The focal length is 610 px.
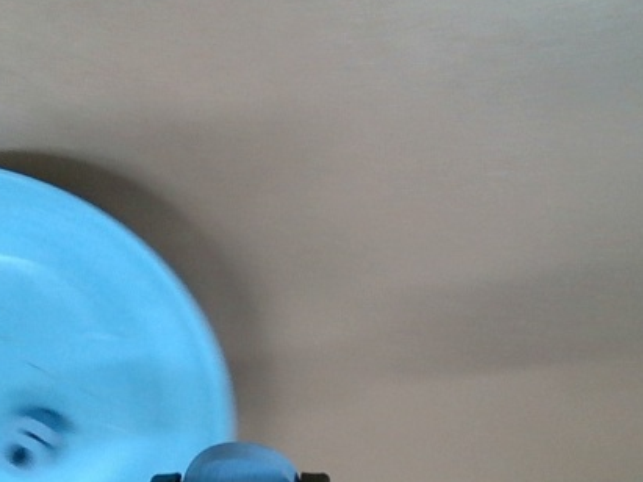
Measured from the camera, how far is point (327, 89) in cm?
22.5

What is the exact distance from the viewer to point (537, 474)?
27.2cm

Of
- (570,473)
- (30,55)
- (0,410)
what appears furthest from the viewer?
(570,473)

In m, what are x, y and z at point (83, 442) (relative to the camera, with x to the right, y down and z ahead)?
(-0.104, 0.088, 0.252)

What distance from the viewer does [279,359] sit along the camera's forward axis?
0.251m

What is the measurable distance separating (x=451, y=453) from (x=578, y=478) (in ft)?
0.197

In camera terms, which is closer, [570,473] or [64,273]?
[64,273]

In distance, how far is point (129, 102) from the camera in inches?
8.74

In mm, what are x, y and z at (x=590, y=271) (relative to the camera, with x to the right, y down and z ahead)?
(107, 13, 248)

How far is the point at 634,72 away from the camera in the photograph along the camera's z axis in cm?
22.9

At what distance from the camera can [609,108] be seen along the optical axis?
0.232 meters

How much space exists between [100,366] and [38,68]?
11.9 centimetres

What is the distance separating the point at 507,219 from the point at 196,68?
0.131 meters

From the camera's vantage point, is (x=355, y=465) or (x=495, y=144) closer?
(x=495, y=144)

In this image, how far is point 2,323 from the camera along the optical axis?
0.776 feet

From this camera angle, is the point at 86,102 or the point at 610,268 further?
the point at 610,268

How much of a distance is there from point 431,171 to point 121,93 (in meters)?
0.119

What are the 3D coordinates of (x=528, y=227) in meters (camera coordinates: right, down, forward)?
(0.080, -0.005, 0.242)

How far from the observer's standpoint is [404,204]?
237 millimetres

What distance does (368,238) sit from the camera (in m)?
0.240

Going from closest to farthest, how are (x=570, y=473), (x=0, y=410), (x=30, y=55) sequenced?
1. (x=30, y=55)
2. (x=0, y=410)
3. (x=570, y=473)

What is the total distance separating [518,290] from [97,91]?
18.0 cm

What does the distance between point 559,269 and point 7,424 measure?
240mm
